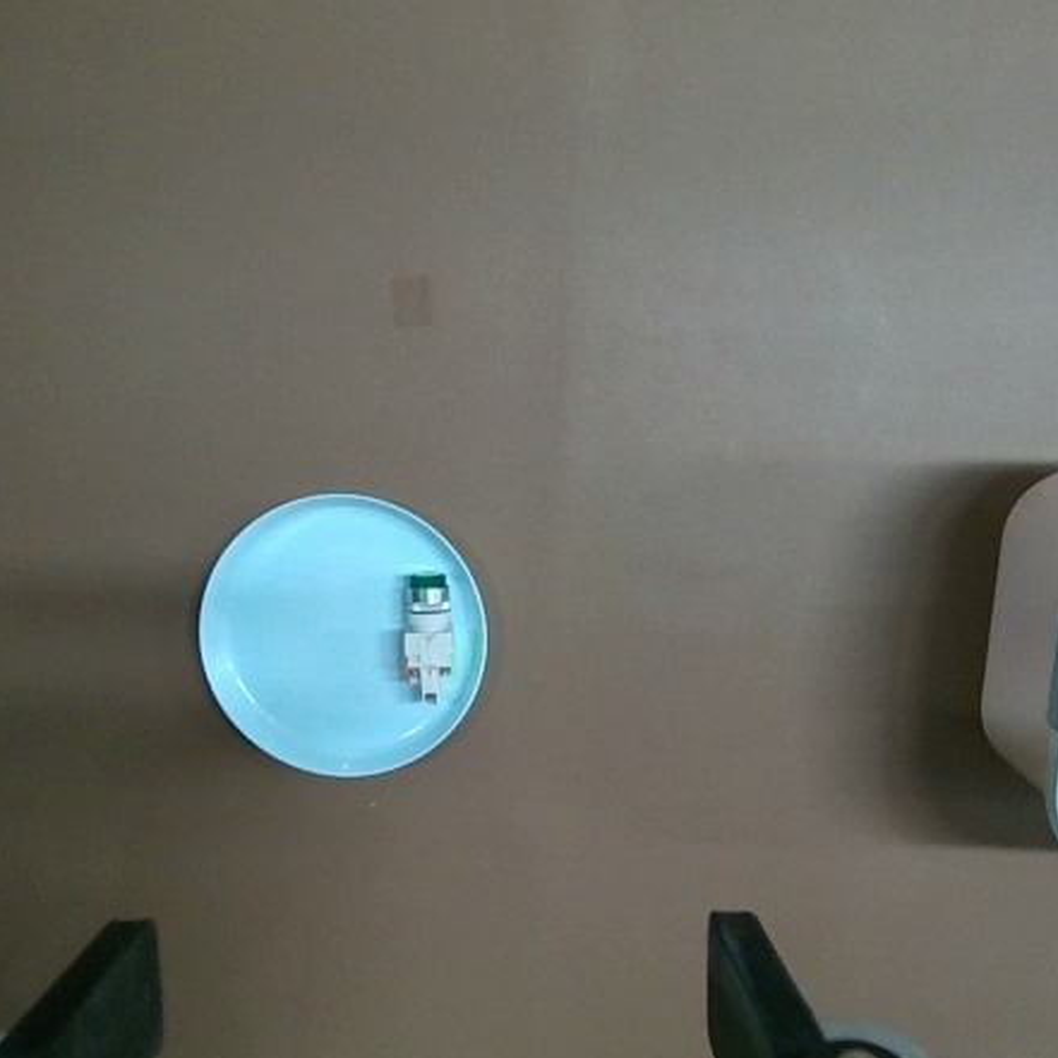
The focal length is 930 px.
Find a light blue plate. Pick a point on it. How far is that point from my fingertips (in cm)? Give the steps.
Where the fingertips would meet: pixel (439, 937), depth ≈ 16.4 cm
Light blue plate: pixel (305, 588), depth ≈ 60.5 cm
Ahead = object depth − fingertip depth = 60.5 − 16.4 = 44.1 cm
Right of the fingertips ≈ -11.4 cm
Down from the fingertips ≈ -6.1 cm
Straight-line distance = √(ahead² + right² + down²) = √(44.1² + (-11.4)² + (-6.1)²) = 46.0 cm
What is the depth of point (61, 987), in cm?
12.7
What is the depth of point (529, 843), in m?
0.64
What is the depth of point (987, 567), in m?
0.60
